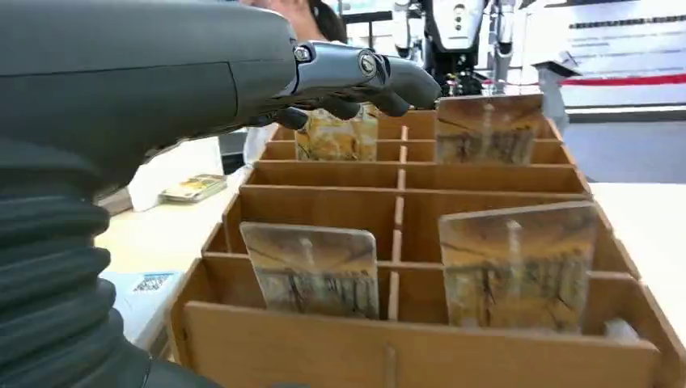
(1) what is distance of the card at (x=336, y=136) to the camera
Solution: Looks like 0.220 m.
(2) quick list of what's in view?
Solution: robot hand, divided wooden box, cards, person, another robot, red strap
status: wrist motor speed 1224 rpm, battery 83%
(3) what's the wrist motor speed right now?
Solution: The wrist motor speed is 1224 rpm.
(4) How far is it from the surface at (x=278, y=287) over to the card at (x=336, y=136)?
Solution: Best guess: 0.108 m.
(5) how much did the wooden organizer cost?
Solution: can't tell from the photo
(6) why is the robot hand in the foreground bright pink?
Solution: It isn't pink, the hand is dark grey.
